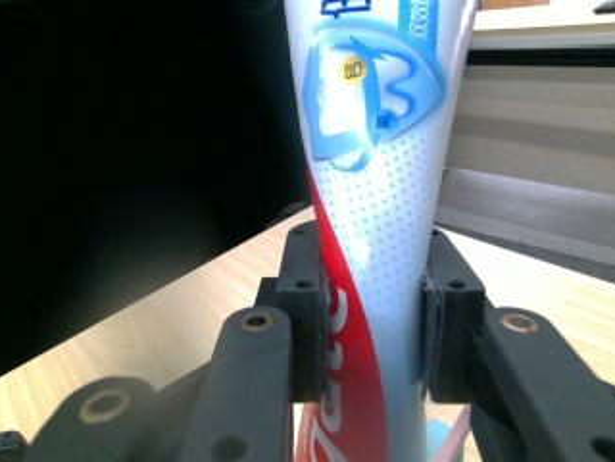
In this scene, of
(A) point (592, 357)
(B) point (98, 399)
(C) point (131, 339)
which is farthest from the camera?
(C) point (131, 339)

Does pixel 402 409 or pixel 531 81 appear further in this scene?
pixel 531 81

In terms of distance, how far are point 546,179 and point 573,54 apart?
0.569 meters

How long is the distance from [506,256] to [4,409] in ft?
1.637

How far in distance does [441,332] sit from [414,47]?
51mm

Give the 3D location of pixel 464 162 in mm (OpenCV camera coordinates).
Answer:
(569, -247, 1485)

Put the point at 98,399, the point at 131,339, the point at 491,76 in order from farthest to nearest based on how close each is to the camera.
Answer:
1. the point at 491,76
2. the point at 131,339
3. the point at 98,399

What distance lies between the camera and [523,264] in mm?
418

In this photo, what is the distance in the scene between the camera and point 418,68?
0.068 meters

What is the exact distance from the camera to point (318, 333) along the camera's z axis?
0.254 ft

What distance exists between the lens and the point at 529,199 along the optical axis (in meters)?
1.361

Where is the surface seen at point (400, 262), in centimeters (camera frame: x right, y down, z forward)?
(1.8, 0.6, 7.9)

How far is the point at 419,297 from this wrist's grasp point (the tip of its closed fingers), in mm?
30

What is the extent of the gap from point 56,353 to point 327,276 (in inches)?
17.71

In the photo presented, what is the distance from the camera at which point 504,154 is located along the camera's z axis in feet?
4.466

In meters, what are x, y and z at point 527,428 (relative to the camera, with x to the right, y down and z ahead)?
(0.028, 0.025, 0.052)

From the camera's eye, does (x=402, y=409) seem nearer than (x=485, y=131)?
Yes

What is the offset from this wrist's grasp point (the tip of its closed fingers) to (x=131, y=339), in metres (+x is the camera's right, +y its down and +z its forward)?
(-0.190, 0.103, 0.316)

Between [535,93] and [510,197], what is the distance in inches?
13.96

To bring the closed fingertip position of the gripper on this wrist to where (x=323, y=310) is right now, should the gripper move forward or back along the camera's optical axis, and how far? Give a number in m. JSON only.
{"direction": "back", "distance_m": 0.031}

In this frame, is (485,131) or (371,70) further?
(485,131)

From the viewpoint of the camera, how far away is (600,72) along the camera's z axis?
3.522 ft

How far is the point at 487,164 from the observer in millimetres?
1423

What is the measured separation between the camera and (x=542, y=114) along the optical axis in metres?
1.220

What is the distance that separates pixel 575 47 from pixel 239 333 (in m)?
0.992

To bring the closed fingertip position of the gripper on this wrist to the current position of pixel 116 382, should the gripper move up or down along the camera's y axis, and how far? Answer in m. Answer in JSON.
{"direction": "down", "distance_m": 0.016}

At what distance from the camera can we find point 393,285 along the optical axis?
8.0 centimetres
